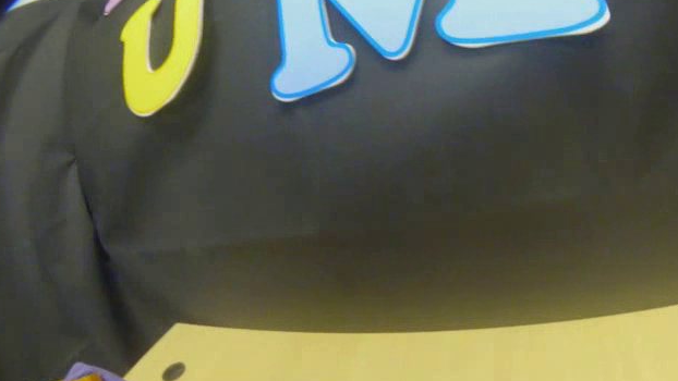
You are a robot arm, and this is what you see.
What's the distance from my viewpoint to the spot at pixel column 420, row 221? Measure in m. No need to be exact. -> Close to 0.36 m.
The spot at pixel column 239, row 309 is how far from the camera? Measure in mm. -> Approximately 565 mm.
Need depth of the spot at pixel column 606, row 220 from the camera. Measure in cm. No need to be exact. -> 27 cm.
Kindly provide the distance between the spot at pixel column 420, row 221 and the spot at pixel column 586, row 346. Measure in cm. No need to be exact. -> Best guess: 25 cm.
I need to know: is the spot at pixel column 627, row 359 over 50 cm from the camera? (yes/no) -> No.
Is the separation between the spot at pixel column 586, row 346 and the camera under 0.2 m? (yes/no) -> No.
